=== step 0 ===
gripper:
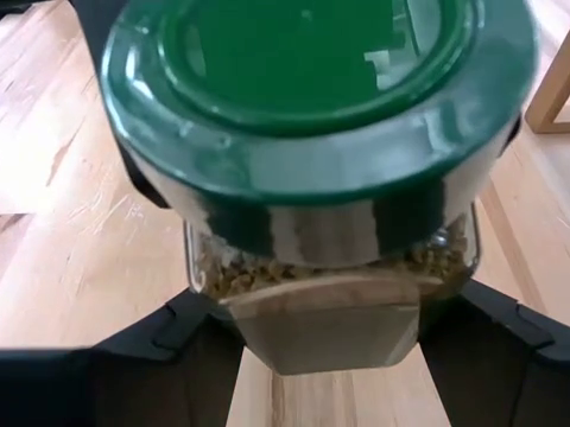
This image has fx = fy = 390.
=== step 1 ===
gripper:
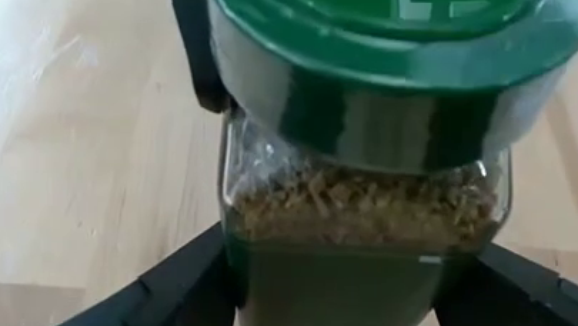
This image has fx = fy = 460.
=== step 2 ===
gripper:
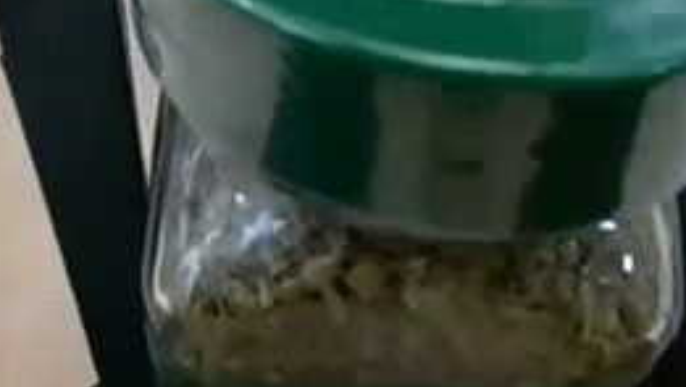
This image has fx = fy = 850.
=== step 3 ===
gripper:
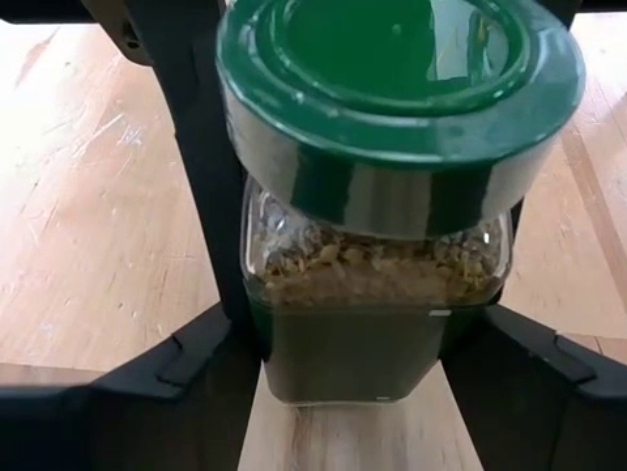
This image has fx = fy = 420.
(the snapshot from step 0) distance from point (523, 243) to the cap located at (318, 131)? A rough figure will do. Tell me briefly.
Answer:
Just about 192 millimetres.
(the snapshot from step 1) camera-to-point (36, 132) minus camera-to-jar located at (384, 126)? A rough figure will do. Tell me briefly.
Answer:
The gap is 123 millimetres.
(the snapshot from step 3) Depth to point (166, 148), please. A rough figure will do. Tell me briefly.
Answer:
I'd estimate 180 millimetres.
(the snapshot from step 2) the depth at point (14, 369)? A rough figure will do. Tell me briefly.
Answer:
It's about 140 millimetres away.
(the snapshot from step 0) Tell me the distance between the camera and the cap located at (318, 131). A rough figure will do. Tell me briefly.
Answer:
47 millimetres from the camera.
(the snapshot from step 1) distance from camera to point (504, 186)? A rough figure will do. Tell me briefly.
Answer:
Roughly 68 millimetres from the viewpoint.
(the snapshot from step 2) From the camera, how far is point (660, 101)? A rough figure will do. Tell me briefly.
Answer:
Somewhere near 51 millimetres.
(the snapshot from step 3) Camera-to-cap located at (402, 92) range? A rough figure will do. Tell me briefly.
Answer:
About 50 millimetres.
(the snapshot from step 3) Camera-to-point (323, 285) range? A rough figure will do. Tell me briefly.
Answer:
Depth: 65 millimetres.
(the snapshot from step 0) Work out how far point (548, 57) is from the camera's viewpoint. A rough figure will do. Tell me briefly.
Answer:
Roughly 312 millimetres.
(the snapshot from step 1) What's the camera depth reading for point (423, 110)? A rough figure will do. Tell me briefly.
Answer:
Depth: 48 millimetres.
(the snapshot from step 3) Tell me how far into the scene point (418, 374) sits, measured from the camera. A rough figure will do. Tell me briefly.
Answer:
96 millimetres or so.
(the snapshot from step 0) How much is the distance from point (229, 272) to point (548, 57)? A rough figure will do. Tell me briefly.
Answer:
Straight line: 363 millimetres.
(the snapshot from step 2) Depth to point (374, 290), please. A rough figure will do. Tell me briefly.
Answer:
Roughly 64 millimetres from the viewpoint.
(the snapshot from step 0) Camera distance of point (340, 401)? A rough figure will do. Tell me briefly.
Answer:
I'd estimate 152 millimetres.
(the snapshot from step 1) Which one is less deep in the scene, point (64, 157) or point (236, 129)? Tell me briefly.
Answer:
Point (236, 129) is closer to the camera.
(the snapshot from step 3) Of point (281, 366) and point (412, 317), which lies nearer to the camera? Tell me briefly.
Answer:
Pretty sure it's point (412, 317).
